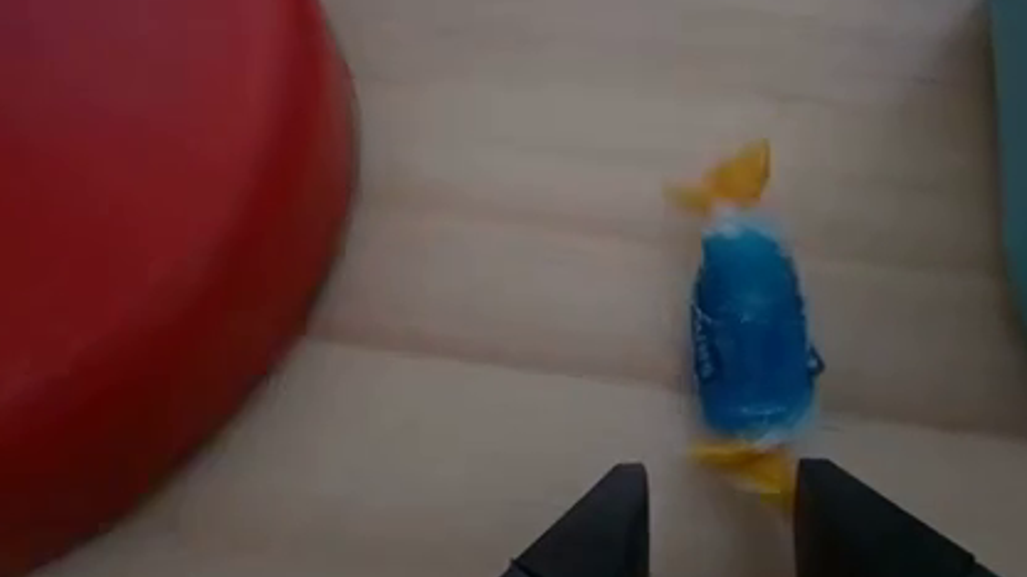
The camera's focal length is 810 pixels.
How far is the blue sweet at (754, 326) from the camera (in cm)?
12.7
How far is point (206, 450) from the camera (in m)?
0.12
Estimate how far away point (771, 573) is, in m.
0.12
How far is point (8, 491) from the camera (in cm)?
9.9
